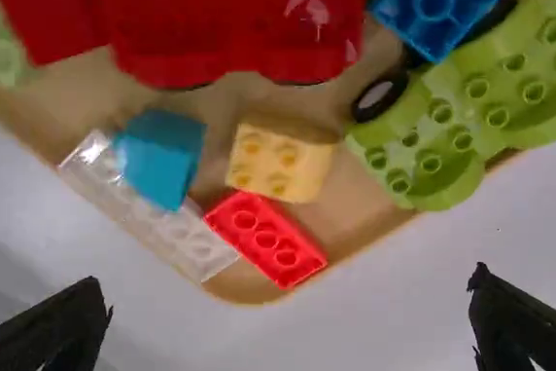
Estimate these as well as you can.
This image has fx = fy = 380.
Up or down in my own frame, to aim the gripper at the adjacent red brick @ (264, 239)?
down
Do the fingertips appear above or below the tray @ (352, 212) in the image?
below
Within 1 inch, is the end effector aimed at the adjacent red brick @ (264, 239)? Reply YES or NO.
NO
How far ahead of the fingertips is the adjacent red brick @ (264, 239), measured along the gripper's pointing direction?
3.7 inches
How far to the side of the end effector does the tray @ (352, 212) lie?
right 1.4 inches
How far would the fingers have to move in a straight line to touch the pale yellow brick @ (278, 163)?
3.4 inches
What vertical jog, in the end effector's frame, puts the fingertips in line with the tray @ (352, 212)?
down 1.8 inches
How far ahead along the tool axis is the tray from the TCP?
4.1 inches
